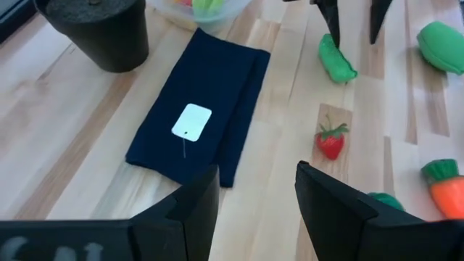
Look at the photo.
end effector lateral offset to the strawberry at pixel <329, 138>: 4 inches to the right
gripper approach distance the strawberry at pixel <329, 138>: 6 inches
